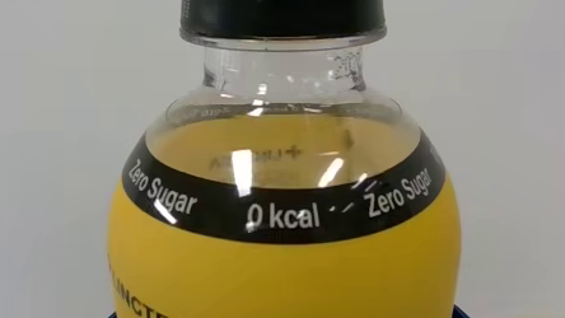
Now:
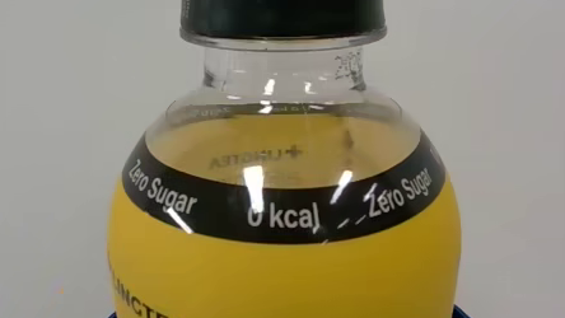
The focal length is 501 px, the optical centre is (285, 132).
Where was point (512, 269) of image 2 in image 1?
out of view
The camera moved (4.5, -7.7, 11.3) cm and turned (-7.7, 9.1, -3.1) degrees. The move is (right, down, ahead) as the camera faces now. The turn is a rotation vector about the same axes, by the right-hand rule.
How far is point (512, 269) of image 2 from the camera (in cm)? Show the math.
In image 1: out of view, so can't triangulate
Depth ≈ 22.3 cm
